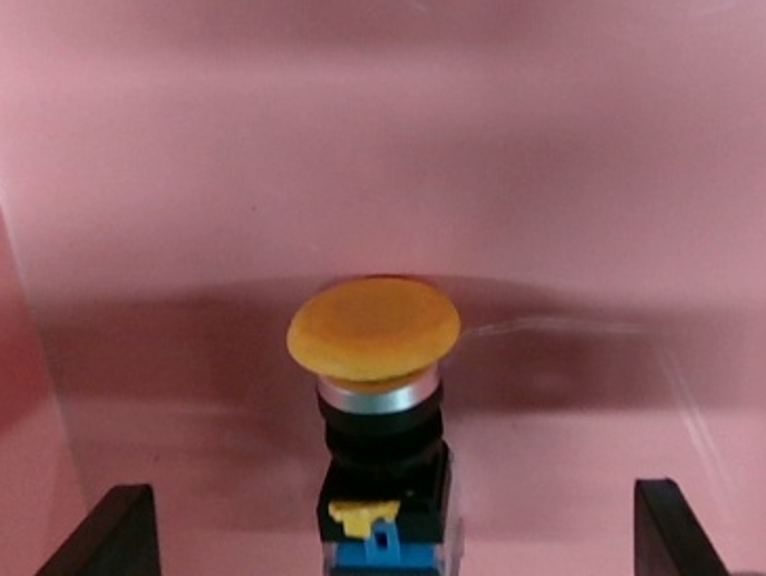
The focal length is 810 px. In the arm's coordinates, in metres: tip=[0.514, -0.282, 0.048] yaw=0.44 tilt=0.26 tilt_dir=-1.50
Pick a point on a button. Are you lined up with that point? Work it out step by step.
Button: at (379, 434)
Where the gripper would land: (410, 437)
Gap right in the picture ≈ -0.007 m
Gap up in the picture ≈ 0.002 m
Picture right, in the arm's axes = (cos(yaw), sin(yaw)) = (cos(0.44), sin(0.44)) = (0.905, 0.426)
Picture up, in the arm's axes = (-sin(yaw), cos(yaw)) = (-0.426, 0.905)
Move = gap right * picture right + gap up * picture up = -0.007 * (0.905, 0.426) + 0.002 * (-0.426, 0.905) = (-0.007, -0.001) m
Goal = tip + move = (0.514, -0.282) + (-0.007, -0.001) = (0.507, -0.283) m
Length of the move = sqrt((-0.007)^2 + (-0.001)^2) = 0.007 m
Lined up (within 0.02 m)? 0.007 < 0.02, so yes
